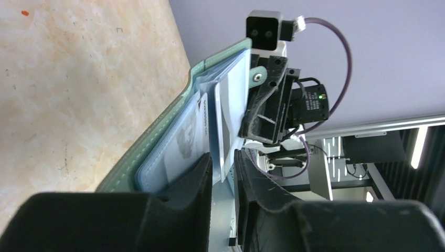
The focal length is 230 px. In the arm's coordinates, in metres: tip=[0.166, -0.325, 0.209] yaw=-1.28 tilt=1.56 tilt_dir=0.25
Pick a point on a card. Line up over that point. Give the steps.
Card: pixel (218, 126)
Where the gripper would land: (9, 190)
Offset right in the picture ≈ -0.013 m (as if seen from straight overhead; perspective puts the point's pixel right of the landing spot)
Offset up in the picture ≈ 0.014 m
Picture right, in the arm's axes = (cos(yaw), sin(yaw)) = (cos(-1.28), sin(-1.28)) = (0.287, -0.958)
Picture up, in the arm's axes = (-sin(yaw), cos(yaw)) = (0.958, 0.287)
Move = offset right × picture right + offset up × picture up = -0.013 × (0.287, -0.958) + 0.014 × (0.958, 0.287) = (0.010, 0.016) m
Target = tip + move = (0.166, -0.325) + (0.010, 0.016) = (0.176, -0.309) m
Distance to move = √(0.010² + 0.016²) = 0.019 m
Lined up to begin with (within 0.02 m)? 0.019 < 0.02, so yes
